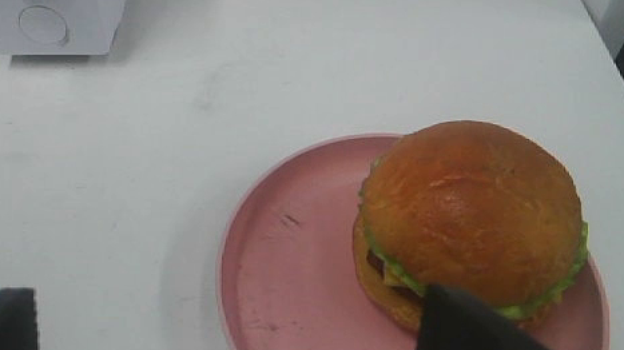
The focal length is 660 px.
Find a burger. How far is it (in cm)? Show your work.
Pixel: (469, 221)
Opposite edges: (352, 229), (586, 224)
Size in the image = √((586 − 352)² + (229 − 224)²) = 234 px
Real size ≈ 11.5 cm
Depth = focal length × real size ÷ size in the image = 660 × 11.5 ÷ 234 = 32.4 cm
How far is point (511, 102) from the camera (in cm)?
49.6
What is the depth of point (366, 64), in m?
0.53
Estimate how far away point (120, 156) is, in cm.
47.4
